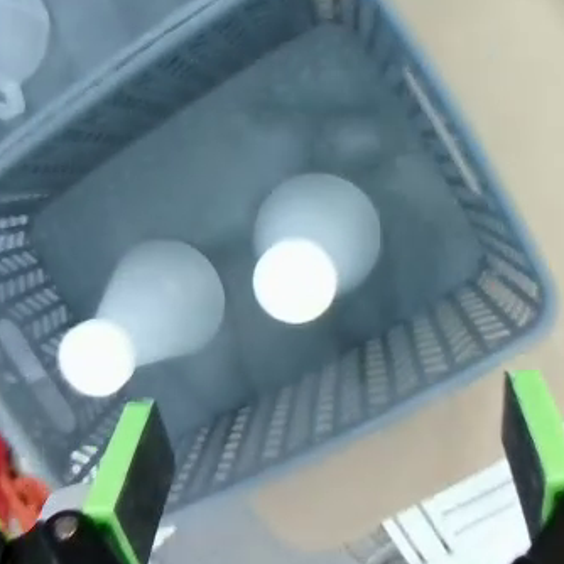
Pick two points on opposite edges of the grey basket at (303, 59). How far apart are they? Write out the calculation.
Actual size ≈ 22.0 cm
Opposite edges: (111, 77), (338, 440)
Apparent size = √((338 - 111)² + (440 - 77)²) = 428 px
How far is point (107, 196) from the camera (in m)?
0.431
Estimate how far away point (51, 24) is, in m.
0.419
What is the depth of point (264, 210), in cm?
39.4
